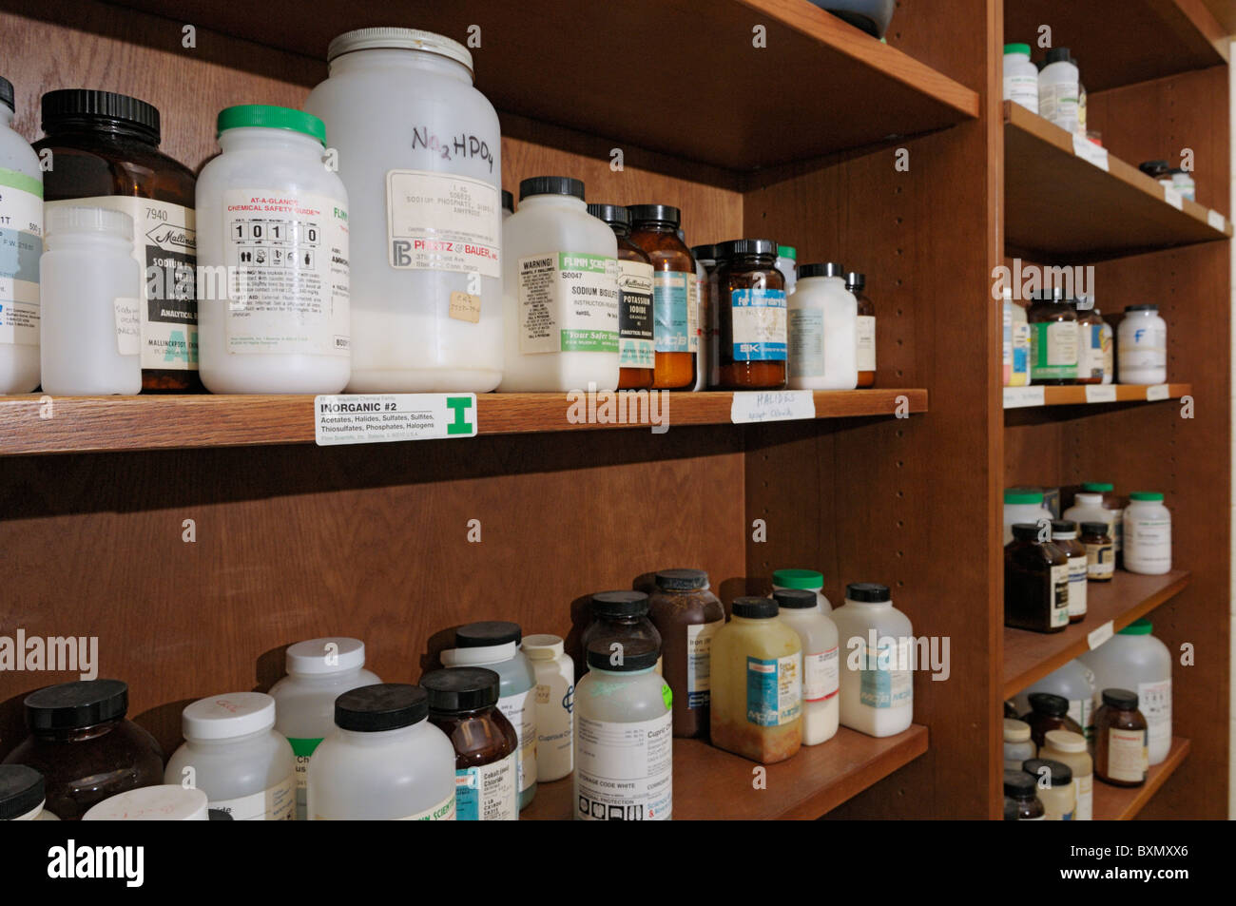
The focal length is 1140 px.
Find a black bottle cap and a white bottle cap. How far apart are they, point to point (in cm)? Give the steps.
Black bottle cap: pixel (98, 110), depth: about 69.0 cm
White bottle cap: pixel (152, 805), depth: about 67.4 cm
Difference in the image plane: about 41.7 cm
Depth difference = 69.0 - 67.4 = 1.6 cm
Straight-line distance = sqrt(difference in the image plane^2 + depth difference^2) = sqrt(41.7^2 + 1.6^2) = 41.7 cm
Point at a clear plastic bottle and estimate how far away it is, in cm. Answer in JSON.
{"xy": [557, 293], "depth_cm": 85.7}
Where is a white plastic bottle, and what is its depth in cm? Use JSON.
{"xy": [416, 210], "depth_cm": 74.7}
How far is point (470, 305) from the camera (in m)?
0.773
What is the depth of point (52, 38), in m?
0.820
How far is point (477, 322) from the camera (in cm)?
78.2
